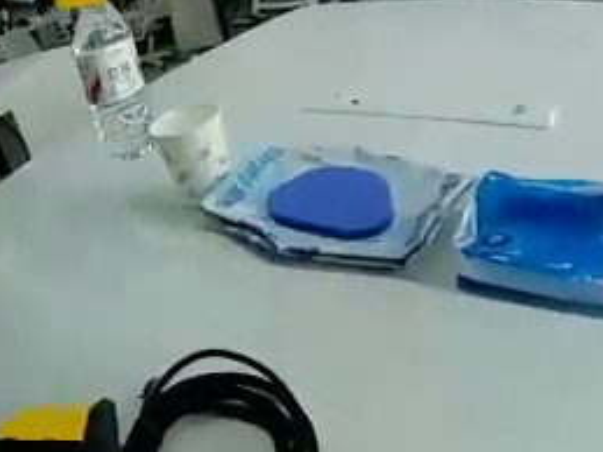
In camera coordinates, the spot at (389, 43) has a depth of 78.7 cm.
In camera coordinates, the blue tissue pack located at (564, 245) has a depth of 27.9 cm.
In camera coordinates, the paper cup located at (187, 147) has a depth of 42.8 cm.
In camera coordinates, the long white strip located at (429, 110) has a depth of 53.7 cm.
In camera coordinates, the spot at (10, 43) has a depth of 316.7 cm.
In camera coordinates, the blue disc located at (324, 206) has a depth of 40.0 cm.
